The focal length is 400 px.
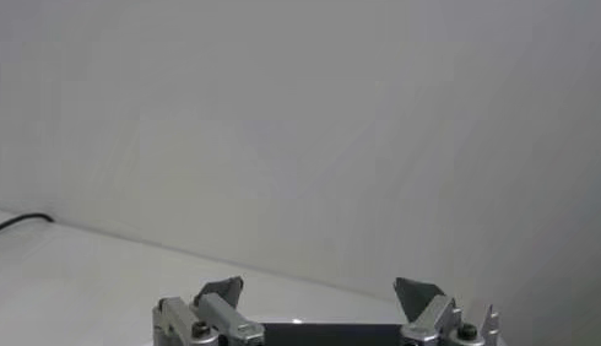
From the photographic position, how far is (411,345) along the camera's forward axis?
0.143 m

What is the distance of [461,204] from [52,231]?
552mm

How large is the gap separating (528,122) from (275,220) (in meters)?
0.330

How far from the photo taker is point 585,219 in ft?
1.567

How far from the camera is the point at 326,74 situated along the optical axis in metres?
0.495

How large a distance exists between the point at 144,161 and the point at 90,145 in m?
0.083

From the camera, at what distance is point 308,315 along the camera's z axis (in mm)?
463

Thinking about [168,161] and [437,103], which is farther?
[168,161]

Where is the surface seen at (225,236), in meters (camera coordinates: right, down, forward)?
(-0.104, 0.087, 0.551)

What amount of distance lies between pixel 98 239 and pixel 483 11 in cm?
56.9

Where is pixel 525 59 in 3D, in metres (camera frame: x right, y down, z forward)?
(0.255, -0.128, 0.458)

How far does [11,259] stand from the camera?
461 millimetres

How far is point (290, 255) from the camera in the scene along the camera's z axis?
0.542 meters

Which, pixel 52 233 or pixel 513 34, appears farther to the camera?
pixel 52 233

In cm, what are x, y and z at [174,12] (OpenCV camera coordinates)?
(-15.9, -20.1, 51.4)

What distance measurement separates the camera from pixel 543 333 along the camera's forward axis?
1.675 ft

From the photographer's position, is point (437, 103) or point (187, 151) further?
point (187, 151)

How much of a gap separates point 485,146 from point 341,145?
0.562ft

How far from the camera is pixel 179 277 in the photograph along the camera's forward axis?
1.617ft

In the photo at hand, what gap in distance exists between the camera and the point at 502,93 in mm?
468

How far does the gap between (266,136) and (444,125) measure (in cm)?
21.9
